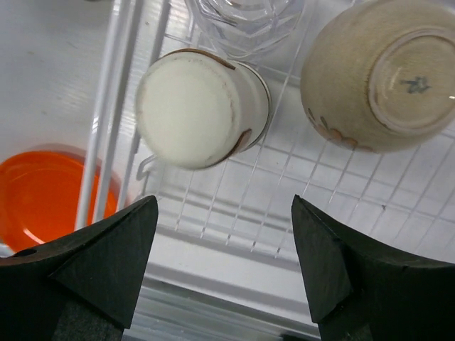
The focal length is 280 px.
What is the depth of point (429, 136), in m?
0.180
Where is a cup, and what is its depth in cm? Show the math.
Position in the image: (204, 104)
Endpoints: (184, 168), (218, 57)
Size in the image = √((218 − 184)² + (168 − 57)²) = 116 px
Physical size ≈ 6.5 cm
Depth = focal length × physical size / size in the image = 280 × 6.5 / 116 = 15.7 cm
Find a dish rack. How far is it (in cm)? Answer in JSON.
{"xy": [223, 244], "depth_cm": 33.3}
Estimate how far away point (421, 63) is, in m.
0.163
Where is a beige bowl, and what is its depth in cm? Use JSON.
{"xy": [378, 81], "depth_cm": 16.6}
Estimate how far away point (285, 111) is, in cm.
27.9
